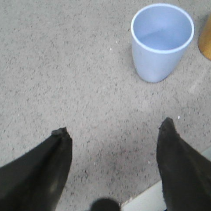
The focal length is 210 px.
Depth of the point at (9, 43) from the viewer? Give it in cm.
40.4 cm
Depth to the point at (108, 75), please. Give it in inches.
14.3 in
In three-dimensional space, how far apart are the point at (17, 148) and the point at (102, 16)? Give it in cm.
27.9 cm
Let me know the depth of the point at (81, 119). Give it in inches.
13.3 in
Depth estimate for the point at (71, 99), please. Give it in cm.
35.1 cm
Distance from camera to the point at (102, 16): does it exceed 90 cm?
No
